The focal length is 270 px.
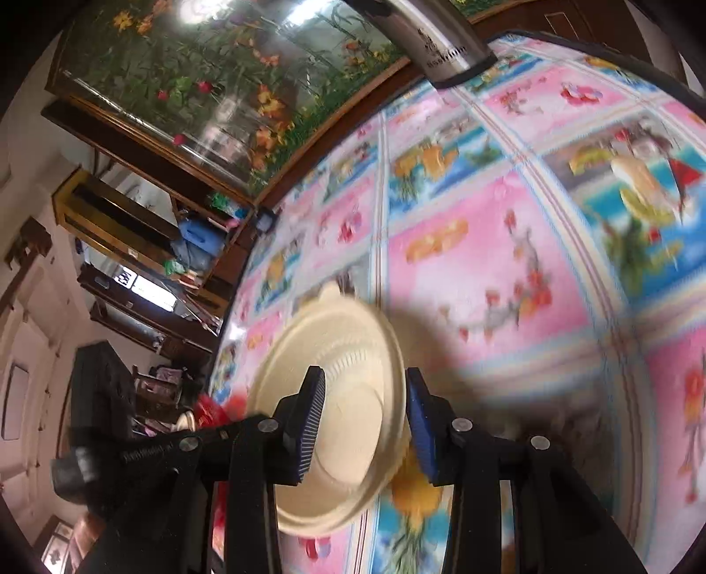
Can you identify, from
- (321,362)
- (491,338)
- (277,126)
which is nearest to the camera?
(491,338)

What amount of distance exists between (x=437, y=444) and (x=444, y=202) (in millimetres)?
185

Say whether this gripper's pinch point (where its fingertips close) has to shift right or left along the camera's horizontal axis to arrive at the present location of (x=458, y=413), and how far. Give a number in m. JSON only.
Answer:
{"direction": "right", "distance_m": 0.049}

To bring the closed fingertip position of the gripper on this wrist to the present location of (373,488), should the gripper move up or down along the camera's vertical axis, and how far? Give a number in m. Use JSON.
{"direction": "down", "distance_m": 0.036}

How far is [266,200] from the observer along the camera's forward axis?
141.1 cm

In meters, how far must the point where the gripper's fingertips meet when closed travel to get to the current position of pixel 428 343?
0.051

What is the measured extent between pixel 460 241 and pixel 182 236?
1952 mm

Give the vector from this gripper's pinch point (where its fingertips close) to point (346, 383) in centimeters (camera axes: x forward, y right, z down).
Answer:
(5.9, -1.1, 2.0)

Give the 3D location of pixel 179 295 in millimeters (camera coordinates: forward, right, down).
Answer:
(2054, -1620, -74)

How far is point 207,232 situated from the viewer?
1587 millimetres

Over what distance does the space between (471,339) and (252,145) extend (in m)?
1.493

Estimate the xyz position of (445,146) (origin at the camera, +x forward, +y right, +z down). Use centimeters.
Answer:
(23.8, 8.8, -16.3)

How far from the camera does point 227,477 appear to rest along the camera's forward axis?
64 mm

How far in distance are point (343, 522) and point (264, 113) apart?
1.456 m

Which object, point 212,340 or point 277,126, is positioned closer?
point 277,126

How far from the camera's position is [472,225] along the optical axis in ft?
0.558

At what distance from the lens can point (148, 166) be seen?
1.172 metres

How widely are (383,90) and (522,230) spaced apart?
44.72 inches

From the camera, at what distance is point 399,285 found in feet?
0.656

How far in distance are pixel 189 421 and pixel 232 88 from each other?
1405 mm

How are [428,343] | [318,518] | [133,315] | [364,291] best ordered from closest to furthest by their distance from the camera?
[318,518], [428,343], [364,291], [133,315]

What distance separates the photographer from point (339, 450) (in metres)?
0.157

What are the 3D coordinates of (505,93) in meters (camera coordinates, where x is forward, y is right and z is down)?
(0.200, 0.161, -0.233)

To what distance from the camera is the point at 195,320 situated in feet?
11.732

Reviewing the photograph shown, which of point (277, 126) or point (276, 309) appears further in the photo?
point (277, 126)

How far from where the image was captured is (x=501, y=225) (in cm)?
15.1

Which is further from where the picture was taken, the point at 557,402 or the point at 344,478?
the point at 344,478
